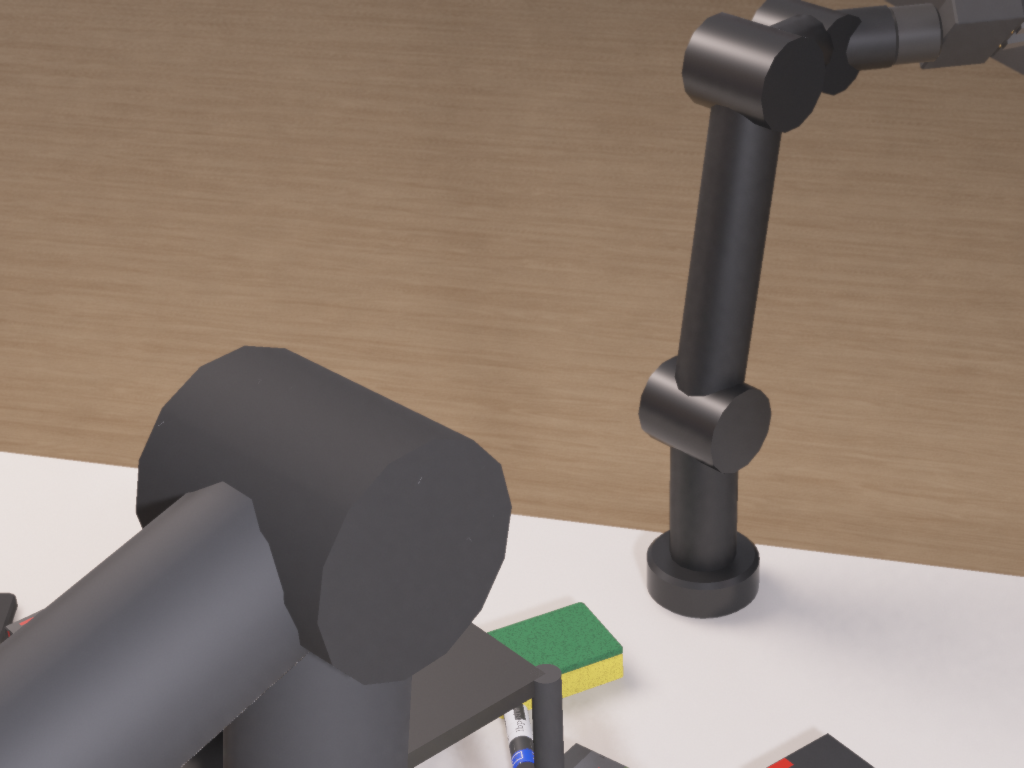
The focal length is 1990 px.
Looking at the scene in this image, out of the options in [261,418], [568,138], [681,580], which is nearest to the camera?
[261,418]

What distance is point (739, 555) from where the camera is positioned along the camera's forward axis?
62.49 inches

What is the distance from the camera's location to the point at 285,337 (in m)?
3.730

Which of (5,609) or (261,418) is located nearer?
(261,418)

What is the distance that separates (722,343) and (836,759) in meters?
0.313

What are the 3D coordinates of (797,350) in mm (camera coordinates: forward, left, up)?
(3614, -519, 61)

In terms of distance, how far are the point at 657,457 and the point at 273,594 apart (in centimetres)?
263.9

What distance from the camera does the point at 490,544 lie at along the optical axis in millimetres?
753

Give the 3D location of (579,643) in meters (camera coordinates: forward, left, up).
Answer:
(1.506, -0.051, -0.197)

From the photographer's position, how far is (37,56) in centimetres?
506.0

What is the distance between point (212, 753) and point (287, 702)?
0.353m

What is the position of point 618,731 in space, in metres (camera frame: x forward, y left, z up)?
(1.462, -0.078, -0.255)

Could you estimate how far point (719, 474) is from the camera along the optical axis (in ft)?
5.008

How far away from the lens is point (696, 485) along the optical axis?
1.530 metres

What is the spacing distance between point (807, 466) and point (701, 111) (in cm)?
151.4

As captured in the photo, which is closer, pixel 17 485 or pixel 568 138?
pixel 17 485

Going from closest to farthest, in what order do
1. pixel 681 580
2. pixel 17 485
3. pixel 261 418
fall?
pixel 261 418
pixel 681 580
pixel 17 485

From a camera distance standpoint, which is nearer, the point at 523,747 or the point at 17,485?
the point at 523,747

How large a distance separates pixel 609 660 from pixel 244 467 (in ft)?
2.682

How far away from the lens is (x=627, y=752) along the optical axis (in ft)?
4.731

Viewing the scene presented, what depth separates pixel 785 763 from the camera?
1385 millimetres

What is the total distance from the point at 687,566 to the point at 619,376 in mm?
1991

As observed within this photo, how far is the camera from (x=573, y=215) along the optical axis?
4.136 meters
